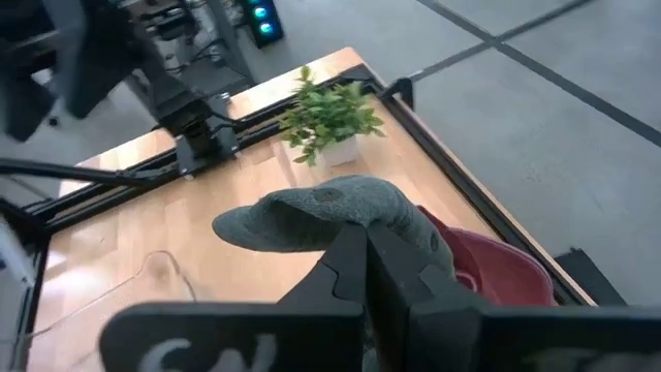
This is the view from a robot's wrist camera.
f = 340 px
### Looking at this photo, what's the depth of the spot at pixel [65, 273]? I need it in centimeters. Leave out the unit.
59.1

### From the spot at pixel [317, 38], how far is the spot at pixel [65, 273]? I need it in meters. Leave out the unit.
2.368

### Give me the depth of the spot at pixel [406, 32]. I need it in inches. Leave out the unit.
92.3

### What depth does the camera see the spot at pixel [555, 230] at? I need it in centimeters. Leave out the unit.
128.5

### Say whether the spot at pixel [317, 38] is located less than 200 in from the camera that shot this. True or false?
True

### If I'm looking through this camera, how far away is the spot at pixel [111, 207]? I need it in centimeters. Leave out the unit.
66.4

